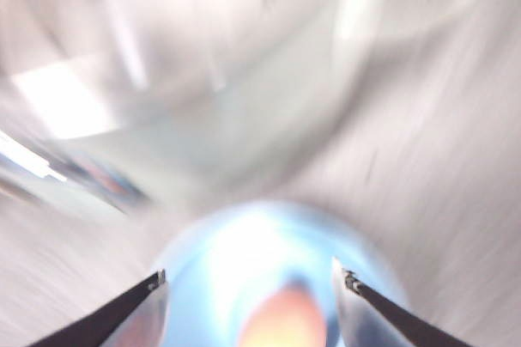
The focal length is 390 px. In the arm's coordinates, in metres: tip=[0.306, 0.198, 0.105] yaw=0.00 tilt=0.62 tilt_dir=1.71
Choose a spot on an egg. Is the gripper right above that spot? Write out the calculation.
Egg: at (281, 339)
Spot straight below the gripper: (263, 285)
Gap right in the picture ≈ 0.009 m
Gap up in the picture ≈ -0.024 m
Picture right, in the arm's axes = (cos(yaw), sin(yaw)) = (cos(0.00), sin(0.00)) = (1.000, 0.000)
Picture up, in the arm's axes = (-sin(yaw), cos(yaw)) = (0.000, 1.000)
Move = gap right × picture right + gap up × picture up = 0.009 × (1.000, 0.000) + (-0.024) × (0.000, 1.000) = (0.009, -0.024) m
New position = tip + move = (0.306, 0.198) + (0.009, -0.024) = (0.315, 0.174) m
Length of the move = √(0.009² + (-0.024)²) = 0.026 m
Lined up (within 0.02 m)? 0.026 ≥ 0.02, so no
